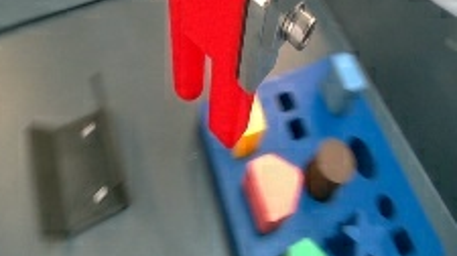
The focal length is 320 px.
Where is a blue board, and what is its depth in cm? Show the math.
Position in the image: (380, 196)
Edge pixels: (230, 233), (392, 152)
Apparent size = sqrt((392 - 230)**2 + (233 - 152)**2) = 181 px
Real size ~ 23.1 cm
Distance = focal length * real size / apparent size = 320 * 23.1 / 181 = 40.8 cm
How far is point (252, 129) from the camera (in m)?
0.365
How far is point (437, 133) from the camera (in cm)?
43.3
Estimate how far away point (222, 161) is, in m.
0.401
